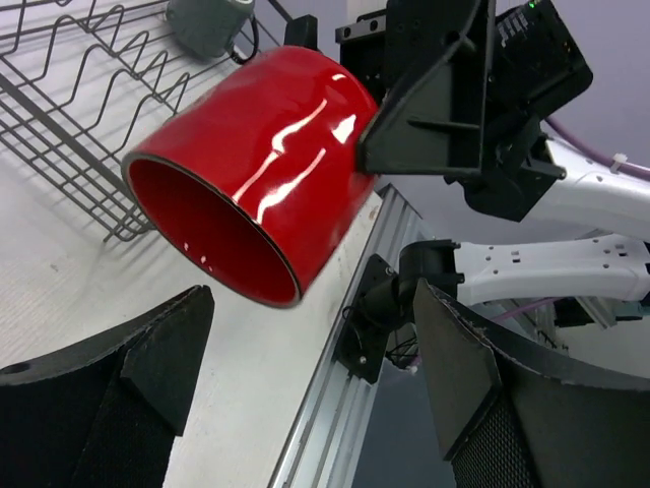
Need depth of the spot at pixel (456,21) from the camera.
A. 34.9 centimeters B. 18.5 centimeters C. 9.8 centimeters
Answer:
B
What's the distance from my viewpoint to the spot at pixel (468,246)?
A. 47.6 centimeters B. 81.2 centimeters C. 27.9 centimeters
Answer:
A
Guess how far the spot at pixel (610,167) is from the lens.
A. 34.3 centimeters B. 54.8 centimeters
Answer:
A
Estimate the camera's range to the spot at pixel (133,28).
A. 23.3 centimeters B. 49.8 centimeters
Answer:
B
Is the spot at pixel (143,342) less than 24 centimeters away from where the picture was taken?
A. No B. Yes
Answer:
B
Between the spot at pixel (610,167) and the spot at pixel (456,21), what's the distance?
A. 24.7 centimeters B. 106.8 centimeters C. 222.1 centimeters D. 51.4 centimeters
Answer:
A
